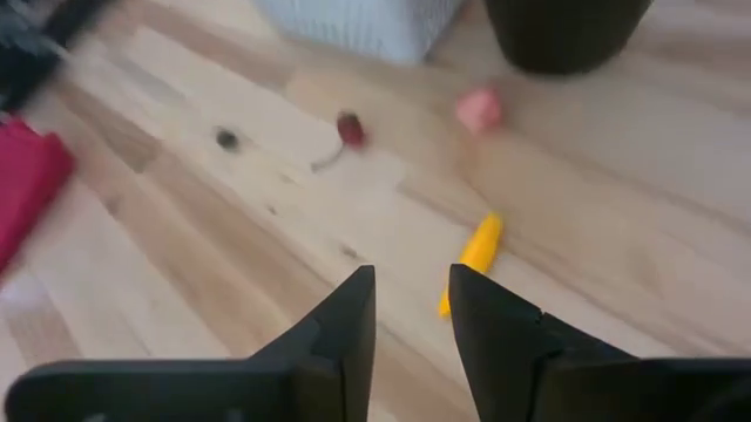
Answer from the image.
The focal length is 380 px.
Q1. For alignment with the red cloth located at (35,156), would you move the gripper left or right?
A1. left

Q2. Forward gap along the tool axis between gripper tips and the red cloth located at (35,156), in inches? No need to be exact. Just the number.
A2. 11

